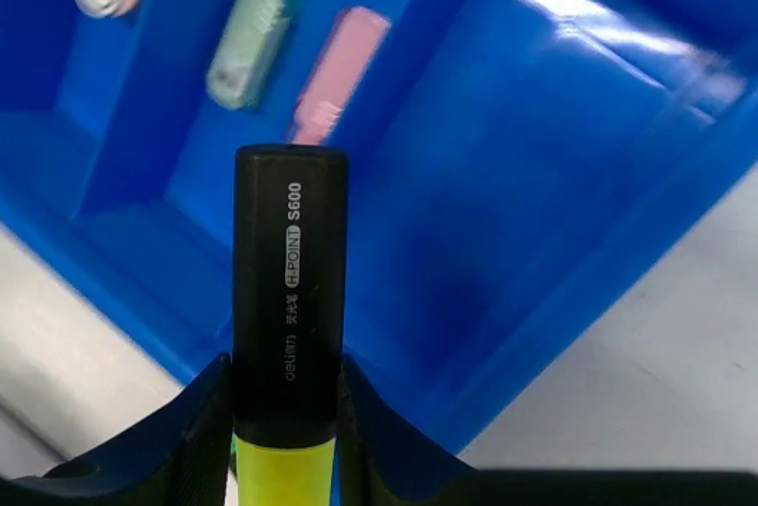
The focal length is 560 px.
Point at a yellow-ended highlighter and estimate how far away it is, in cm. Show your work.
Pixel: (290, 187)
Edge pixels: (233, 339), (341, 341)
Size in pixels = √((341 − 233)² + (341 − 339)²) = 108 px
Physical size ≈ 2.5 cm
Distance = focal length × physical size / size in pixels = 560 × 2.5 / 108 = 13.0 cm
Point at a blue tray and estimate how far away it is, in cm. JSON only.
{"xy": [555, 109], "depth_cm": 19.9}
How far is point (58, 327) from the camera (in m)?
0.37
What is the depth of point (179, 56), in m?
0.22
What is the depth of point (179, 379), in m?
0.21
